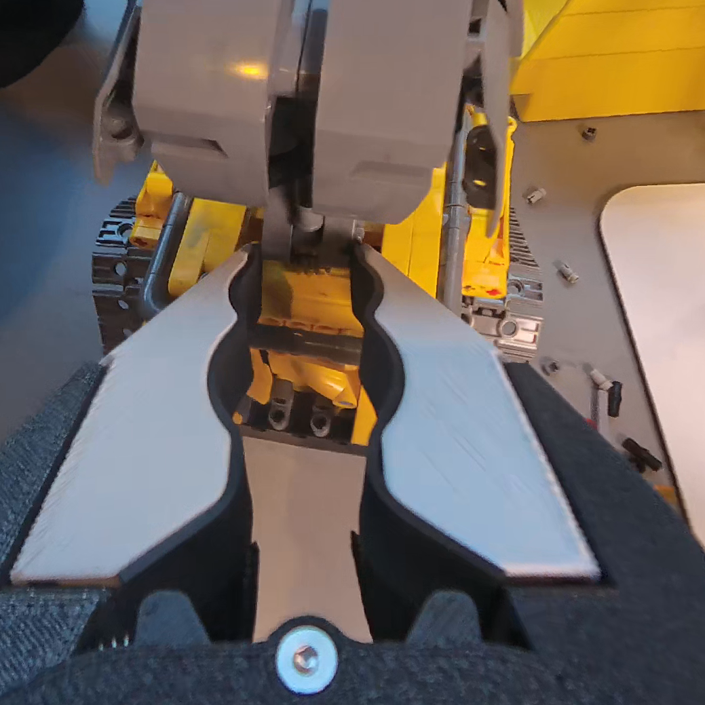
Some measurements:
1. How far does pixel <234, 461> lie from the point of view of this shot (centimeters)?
7.7
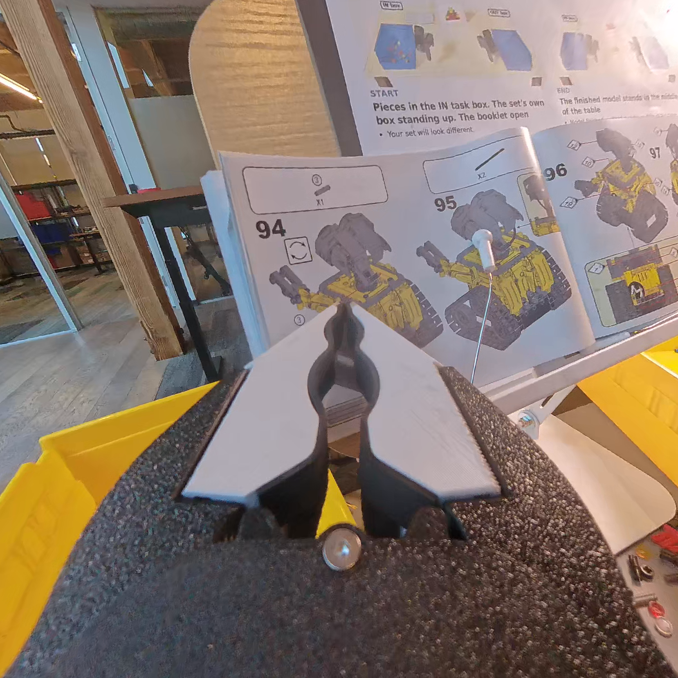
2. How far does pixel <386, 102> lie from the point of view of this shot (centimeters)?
17.1
